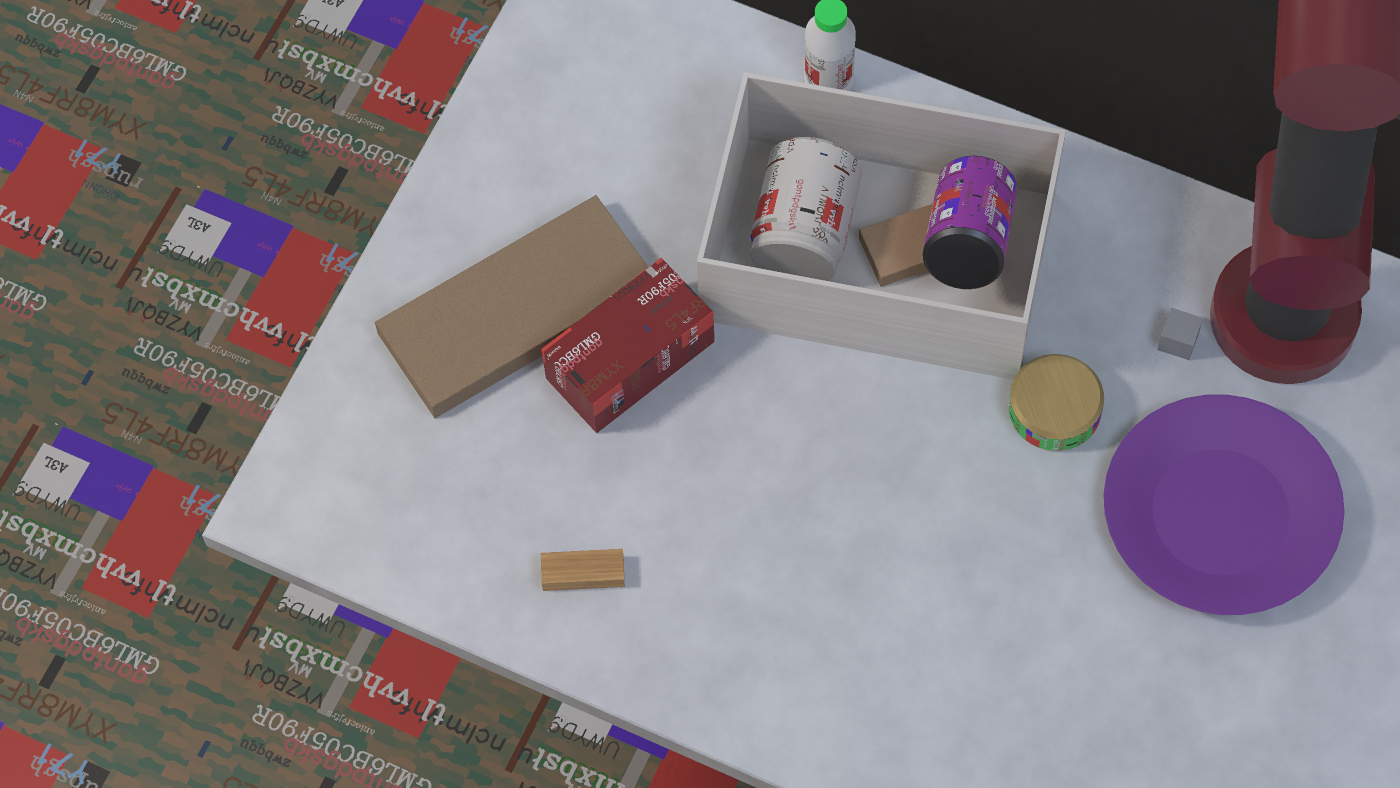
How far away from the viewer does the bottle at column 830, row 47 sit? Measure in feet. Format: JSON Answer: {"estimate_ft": 9.9}
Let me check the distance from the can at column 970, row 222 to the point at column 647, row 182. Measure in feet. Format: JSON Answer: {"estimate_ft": 1.1}
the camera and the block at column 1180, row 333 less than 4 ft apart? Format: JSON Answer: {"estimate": false}
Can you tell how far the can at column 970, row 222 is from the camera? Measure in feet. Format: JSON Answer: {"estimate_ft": 9.5}
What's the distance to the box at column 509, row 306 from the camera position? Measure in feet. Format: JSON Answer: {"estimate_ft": 9.8}
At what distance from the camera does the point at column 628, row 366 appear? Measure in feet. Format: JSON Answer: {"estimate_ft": 9.6}
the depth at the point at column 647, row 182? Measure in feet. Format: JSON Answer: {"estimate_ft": 10.1}
